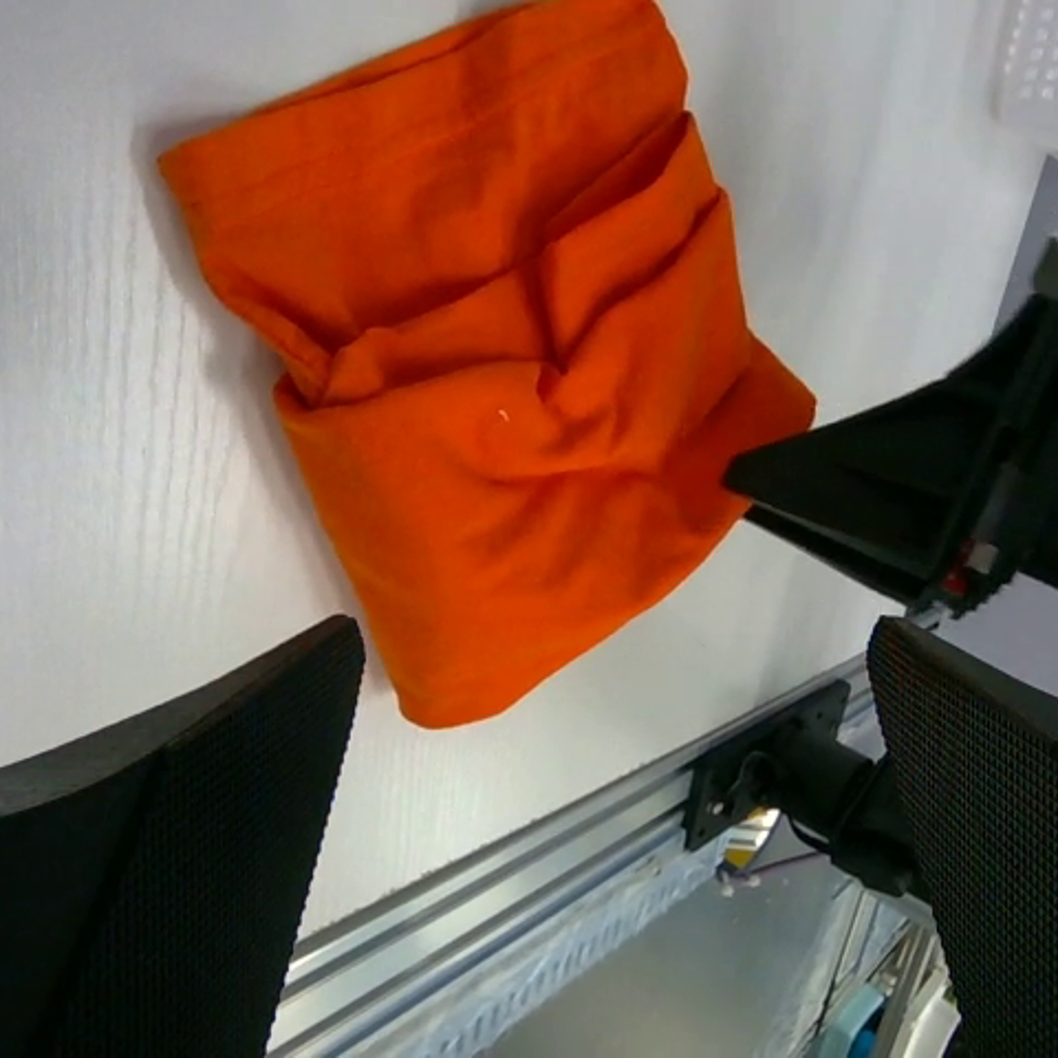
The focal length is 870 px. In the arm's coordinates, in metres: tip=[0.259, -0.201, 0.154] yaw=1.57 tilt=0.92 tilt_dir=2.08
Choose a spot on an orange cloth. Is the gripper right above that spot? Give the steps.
Orange cloth: pixel (470, 232)
Spot straight below the gripper: (213, 441)
Offset right in the picture ~ 0.079 m
Offset up in the picture ~ 0.047 m
Picture right, in the arm's axes = (cos(yaw), sin(yaw)) = (cos(1.57), sin(1.57)) = (0.001, 1.000)
Picture up, in the arm's axes = (-sin(yaw), cos(yaw)) = (-1.000, 0.001)
Move = offset right * picture right + offset up * picture up = 0.079 * (0.001, 1.000) + 0.047 * (-1.000, 0.001) = (-0.047, 0.079) m
Goal = tip + move = (0.259, -0.201) + (-0.047, 0.079) = (0.212, -0.122) m
Distance to move = sqrt((-0.047)**2 + 0.079**2) = 0.092 m
Lined up (within 0.02 m)? 0.092 >= 0.02, so no
